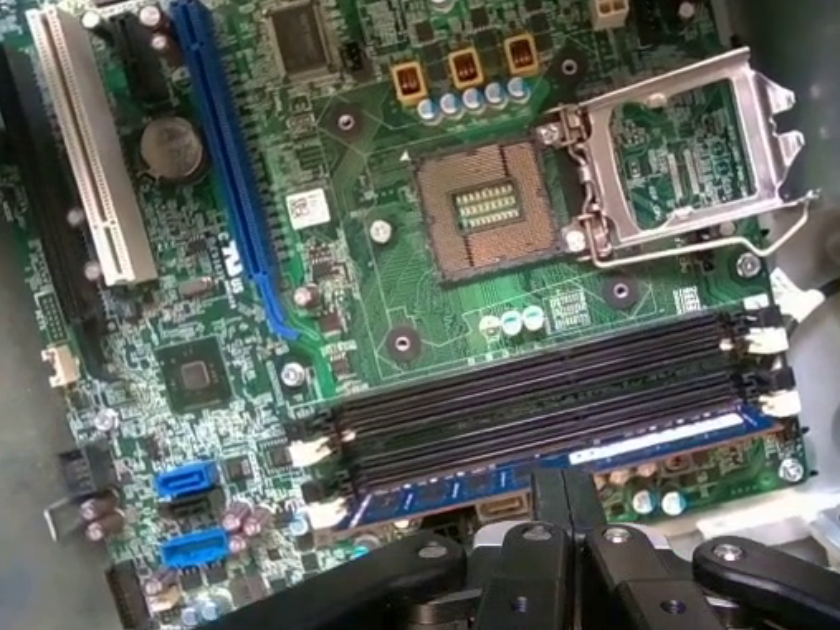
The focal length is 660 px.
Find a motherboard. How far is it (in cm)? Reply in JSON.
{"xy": [306, 156], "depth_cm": 21.5}
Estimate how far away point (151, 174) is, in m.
0.209
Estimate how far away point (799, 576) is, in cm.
10.2
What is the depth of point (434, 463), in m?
0.219
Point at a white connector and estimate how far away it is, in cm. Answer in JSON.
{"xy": [60, 37], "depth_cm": 20.1}
